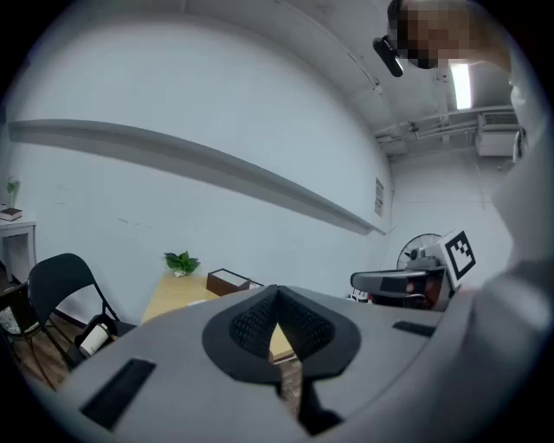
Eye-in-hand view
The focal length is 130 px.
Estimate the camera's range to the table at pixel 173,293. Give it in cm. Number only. 48.1
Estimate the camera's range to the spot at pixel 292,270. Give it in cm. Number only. 112.5
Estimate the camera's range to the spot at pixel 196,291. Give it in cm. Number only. 57.4
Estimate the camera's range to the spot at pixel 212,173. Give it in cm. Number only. 76.3
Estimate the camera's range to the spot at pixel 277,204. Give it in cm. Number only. 101.6
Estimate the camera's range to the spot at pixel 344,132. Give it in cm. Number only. 126.0
